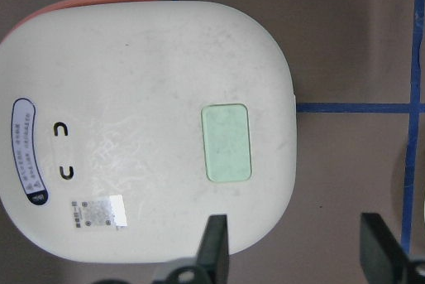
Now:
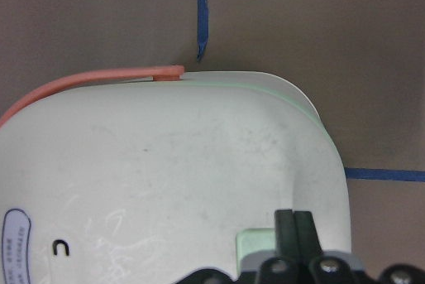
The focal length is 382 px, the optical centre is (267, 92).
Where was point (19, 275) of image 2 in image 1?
[26, 154]
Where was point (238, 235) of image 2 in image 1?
[203, 110]
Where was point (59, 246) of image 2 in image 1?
[59, 127]
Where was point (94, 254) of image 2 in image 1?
[88, 132]
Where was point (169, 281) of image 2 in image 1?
[149, 151]
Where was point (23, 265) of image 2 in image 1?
[30, 145]
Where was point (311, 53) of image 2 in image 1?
[272, 1]
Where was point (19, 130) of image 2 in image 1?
[23, 35]
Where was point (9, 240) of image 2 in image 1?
[17, 125]
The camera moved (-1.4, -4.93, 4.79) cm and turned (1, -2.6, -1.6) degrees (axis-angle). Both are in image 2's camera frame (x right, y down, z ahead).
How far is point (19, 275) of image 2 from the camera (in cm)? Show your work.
Match in image 1: (26, 154)
Lens distortion: small
Corrected for the turn = (26, 154) rotated by (-1, 2.6, 1.6) degrees = (47, 153)
Disparity in y = 153 − 275 = -122 px
Pixels from centre = 153 − 92 = 61 px
Depth = (focal length × move down − pixels from centre × move ahead) ÷ disparity = (382 × (-4.93) − 61 × 4.79) ÷ (-122) = (-1883.26 − 292.19) ÷ (-122) = -2175.45 ÷ (-122) = 17.8 cm
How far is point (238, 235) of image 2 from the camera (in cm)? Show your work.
Match in image 1: (203, 110)
Lens distortion: small
Corrected for the turn = (203, 110) rotated by (-1, 2.6, 1.6) degrees = (220, 115)
Disparity in y = 115 − 235 = -120 px
Pixels from centre = 115 − 92 = 23 px
Depth = (focal length × move down − pixels from centre × move ahead) ÷ disparity = (382 × (-4.93) − 23 × 4.79) ÷ (-120) = (-1883.26 − 110.17) ÷ (-120) = -1993.43 ÷ (-120) = 16.6 cm
